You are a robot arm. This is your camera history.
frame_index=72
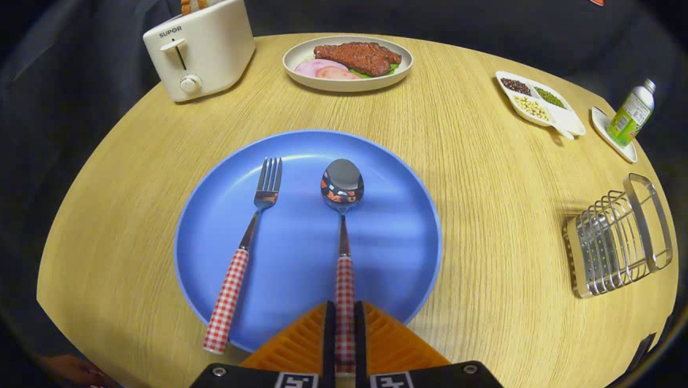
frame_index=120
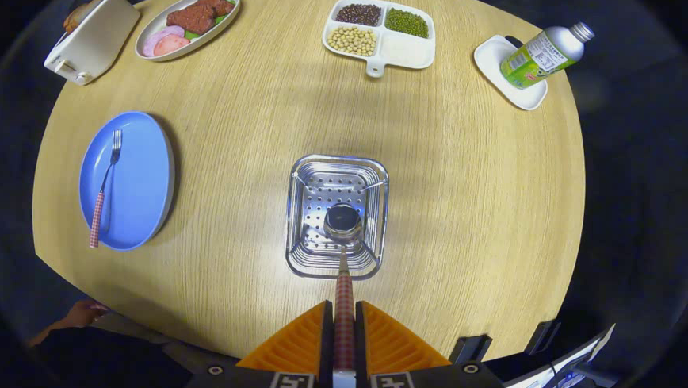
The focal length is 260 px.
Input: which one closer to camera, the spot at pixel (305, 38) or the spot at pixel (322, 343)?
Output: the spot at pixel (322, 343)
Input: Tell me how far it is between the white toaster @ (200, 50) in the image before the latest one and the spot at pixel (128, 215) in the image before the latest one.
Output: 25.9 cm
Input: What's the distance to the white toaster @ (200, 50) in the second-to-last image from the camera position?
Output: 25.8 cm
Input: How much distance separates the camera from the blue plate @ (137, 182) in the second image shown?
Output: 27.3 cm
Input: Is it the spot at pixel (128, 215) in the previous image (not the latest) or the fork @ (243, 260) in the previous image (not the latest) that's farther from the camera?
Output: the spot at pixel (128, 215) in the previous image (not the latest)
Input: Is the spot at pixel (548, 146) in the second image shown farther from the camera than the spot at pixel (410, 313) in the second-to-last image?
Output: yes
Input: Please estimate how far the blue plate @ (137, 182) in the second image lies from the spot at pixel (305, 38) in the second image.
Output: 32.4 cm
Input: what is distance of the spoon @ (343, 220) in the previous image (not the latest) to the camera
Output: 20.7 cm
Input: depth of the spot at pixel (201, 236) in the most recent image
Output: 28.2 cm
